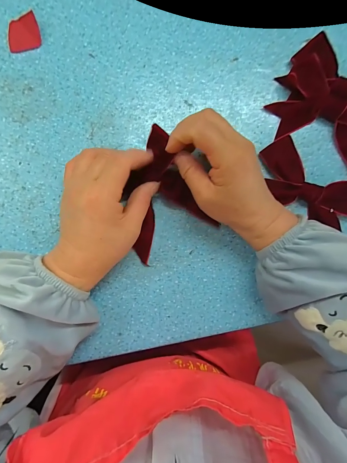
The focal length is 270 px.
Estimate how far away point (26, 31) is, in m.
0.281
